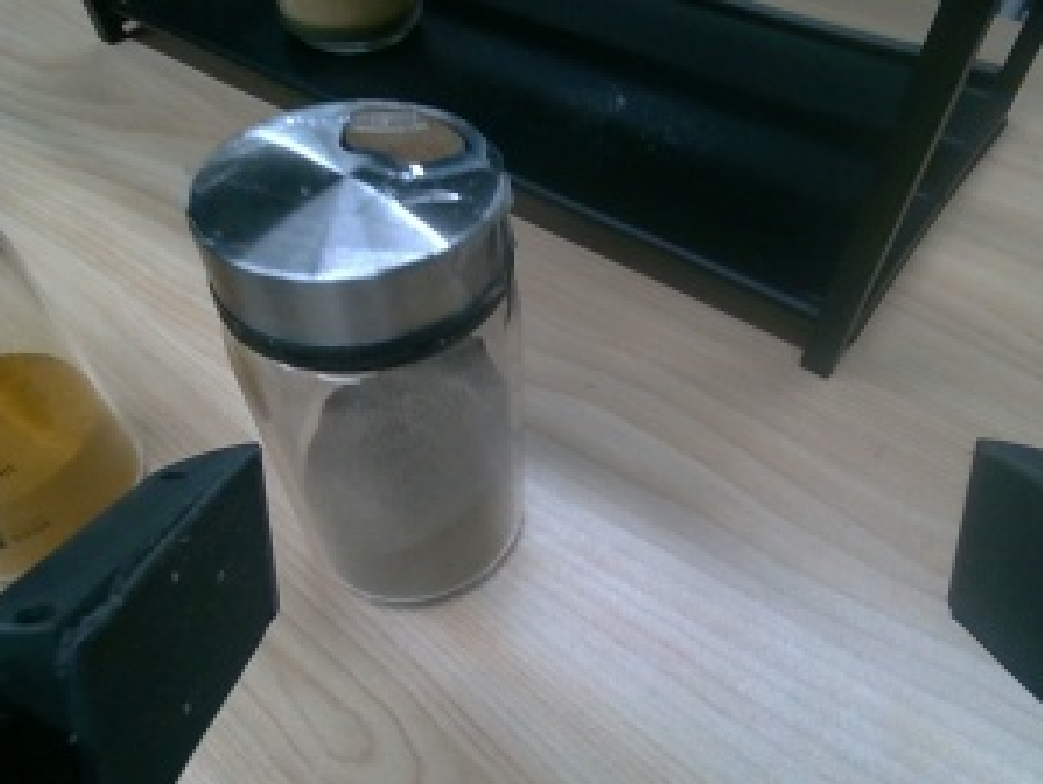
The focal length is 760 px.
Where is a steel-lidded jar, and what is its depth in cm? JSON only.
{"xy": [351, 201], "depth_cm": 14.0}
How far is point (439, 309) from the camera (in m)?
0.138
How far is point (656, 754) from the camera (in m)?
0.185
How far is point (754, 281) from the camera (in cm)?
25.9
